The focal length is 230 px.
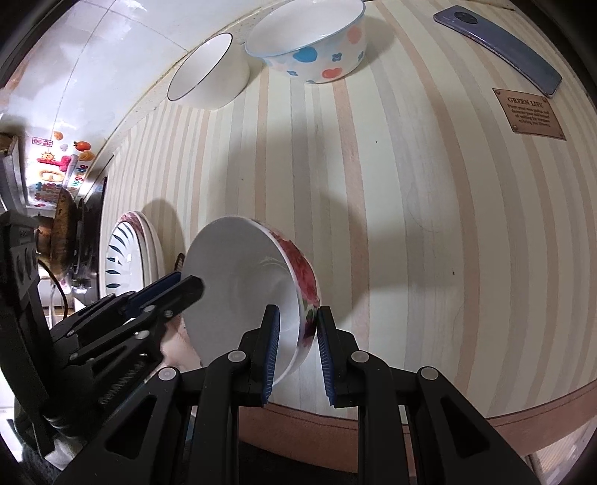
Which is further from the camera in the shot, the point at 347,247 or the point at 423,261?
the point at 347,247

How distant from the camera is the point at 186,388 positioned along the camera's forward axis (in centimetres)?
5.7

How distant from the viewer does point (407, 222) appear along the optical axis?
14.5cm

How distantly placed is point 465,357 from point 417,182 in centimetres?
13.1

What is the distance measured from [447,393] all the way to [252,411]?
0.704ft

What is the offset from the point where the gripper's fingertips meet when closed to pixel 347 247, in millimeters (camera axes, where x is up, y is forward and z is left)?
(41, 34, -36)

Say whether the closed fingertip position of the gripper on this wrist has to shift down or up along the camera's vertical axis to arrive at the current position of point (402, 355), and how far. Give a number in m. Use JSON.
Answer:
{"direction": "down", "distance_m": 0.037}

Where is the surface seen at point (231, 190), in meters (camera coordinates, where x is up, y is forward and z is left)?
(0.063, 0.218, 0.065)

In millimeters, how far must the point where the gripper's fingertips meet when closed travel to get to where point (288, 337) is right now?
21

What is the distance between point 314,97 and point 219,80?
0.357ft

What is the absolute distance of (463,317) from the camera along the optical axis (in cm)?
12.2

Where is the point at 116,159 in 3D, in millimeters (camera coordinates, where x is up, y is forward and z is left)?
(246, 428, 475)

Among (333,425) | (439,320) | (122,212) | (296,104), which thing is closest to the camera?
(439,320)

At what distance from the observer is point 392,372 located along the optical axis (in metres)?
0.06

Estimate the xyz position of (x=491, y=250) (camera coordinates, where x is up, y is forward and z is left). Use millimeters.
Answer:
(2, 115, -133)

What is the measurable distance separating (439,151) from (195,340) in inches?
8.77

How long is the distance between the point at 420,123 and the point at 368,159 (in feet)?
0.18

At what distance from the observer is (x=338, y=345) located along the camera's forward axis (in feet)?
0.26

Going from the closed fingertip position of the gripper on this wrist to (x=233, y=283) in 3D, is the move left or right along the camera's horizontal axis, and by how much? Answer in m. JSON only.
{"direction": "left", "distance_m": 0.046}

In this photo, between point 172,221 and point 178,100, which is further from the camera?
point 172,221

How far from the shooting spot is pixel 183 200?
10.08 inches

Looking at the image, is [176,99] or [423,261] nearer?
[423,261]

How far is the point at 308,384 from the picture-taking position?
0.17 metres

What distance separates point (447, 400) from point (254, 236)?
133 millimetres

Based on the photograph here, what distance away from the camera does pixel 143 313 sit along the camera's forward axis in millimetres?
110

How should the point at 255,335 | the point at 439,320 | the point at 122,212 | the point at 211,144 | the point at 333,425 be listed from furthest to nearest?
1. the point at 122,212
2. the point at 211,144
3. the point at 333,425
4. the point at 439,320
5. the point at 255,335

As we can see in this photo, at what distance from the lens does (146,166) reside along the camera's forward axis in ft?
1.05
